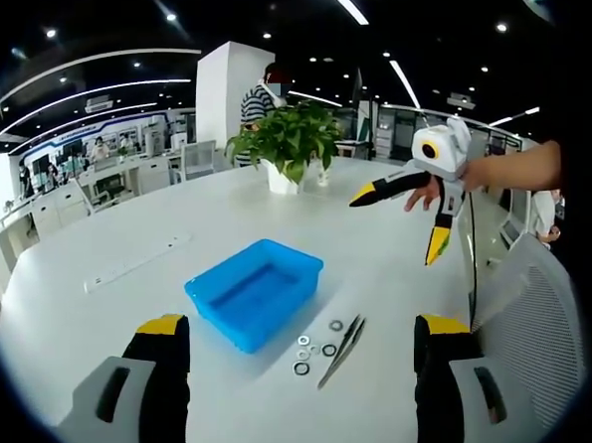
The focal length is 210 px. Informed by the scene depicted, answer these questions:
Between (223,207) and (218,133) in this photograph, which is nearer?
(223,207)

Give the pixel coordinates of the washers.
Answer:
(311, 348)

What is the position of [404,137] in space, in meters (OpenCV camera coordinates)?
(3.031, -2.379, 5.017)

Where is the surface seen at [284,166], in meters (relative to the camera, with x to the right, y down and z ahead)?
(-0.037, -0.172, 0.638)

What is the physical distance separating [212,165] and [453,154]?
2631 millimetres

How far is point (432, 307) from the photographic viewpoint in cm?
26.3

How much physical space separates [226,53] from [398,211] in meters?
3.364

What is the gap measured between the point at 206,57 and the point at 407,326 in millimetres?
4188

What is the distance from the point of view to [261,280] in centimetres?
33.4

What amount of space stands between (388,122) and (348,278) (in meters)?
6.137

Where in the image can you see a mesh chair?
[524,294]

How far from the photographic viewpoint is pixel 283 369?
193 mm

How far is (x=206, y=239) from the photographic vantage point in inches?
17.93

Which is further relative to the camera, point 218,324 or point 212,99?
point 212,99

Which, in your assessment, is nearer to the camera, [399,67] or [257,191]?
[257,191]

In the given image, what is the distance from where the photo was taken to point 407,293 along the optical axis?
30.0 centimetres

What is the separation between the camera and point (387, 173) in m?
1.223

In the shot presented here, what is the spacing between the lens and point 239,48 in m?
2.395

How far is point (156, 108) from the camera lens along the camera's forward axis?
14.184ft
